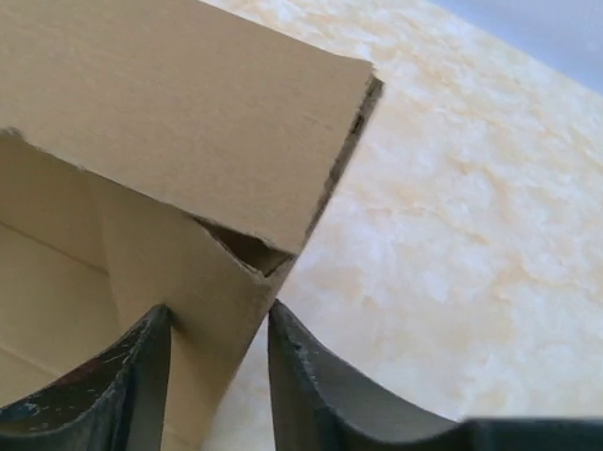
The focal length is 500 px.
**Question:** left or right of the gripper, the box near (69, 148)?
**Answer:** Left.

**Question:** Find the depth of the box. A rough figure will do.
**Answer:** 103mm.

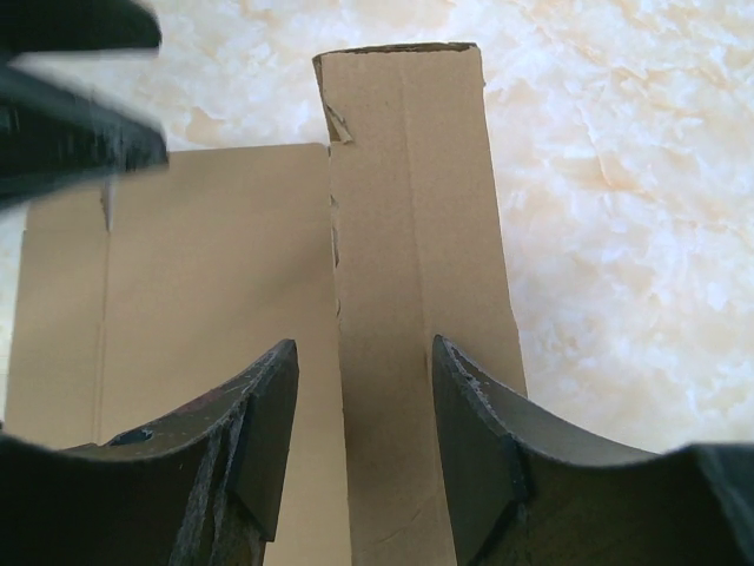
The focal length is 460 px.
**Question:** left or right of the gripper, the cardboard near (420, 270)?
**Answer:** Right.

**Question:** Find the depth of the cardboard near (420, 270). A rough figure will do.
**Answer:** 160mm.

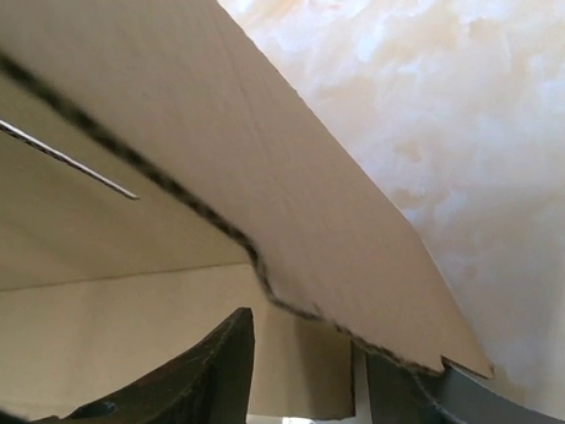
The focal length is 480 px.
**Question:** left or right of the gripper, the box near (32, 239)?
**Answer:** Left.

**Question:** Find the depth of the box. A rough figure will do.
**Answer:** 184mm.

